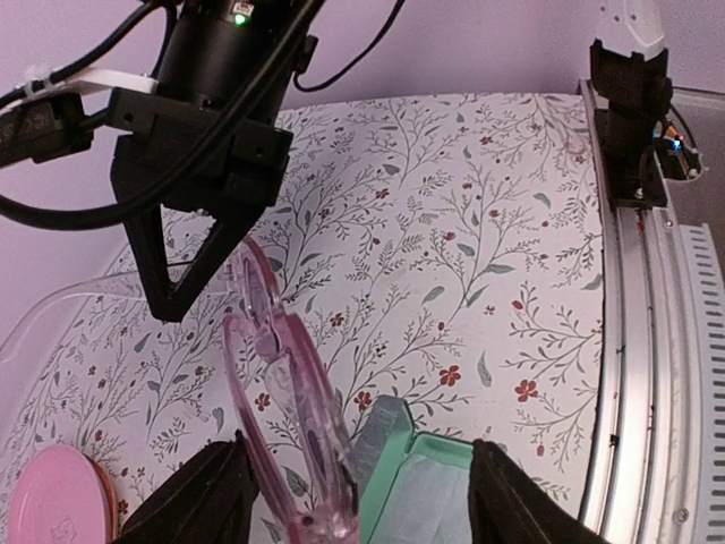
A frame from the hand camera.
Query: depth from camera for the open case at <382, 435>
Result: 8.0 in
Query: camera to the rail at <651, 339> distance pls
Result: 10.0 in
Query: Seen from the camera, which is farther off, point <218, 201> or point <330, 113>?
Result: point <330, 113>
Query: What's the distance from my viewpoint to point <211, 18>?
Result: 4.6 in
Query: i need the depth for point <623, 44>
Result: 10.4 in
